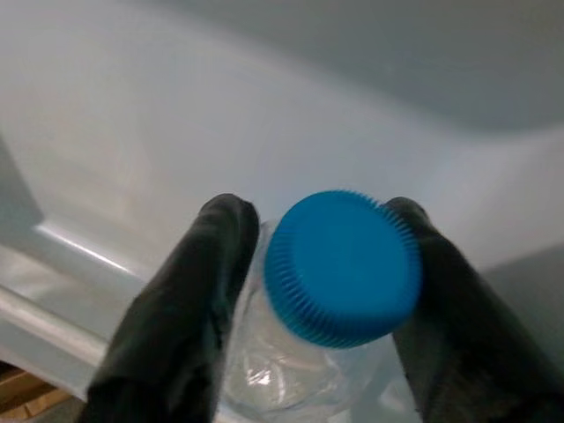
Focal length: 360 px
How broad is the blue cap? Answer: 3.0 centimetres.
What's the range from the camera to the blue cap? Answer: 6.7 centimetres.
